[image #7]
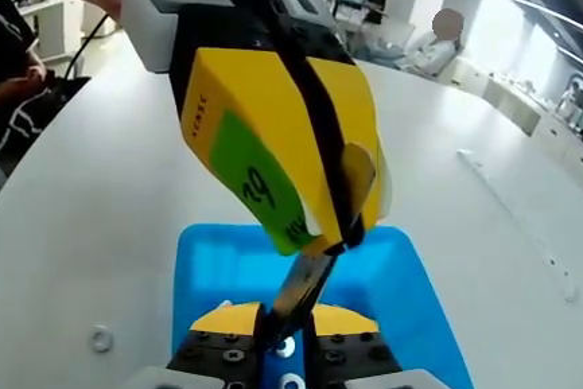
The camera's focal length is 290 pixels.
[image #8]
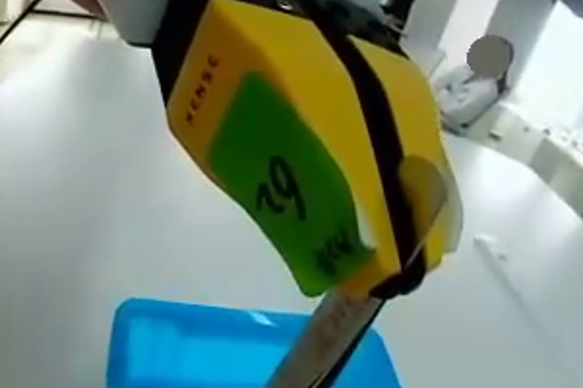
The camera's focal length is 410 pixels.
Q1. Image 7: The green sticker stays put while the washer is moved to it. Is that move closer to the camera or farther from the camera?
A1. Closer

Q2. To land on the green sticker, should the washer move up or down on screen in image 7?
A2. Up

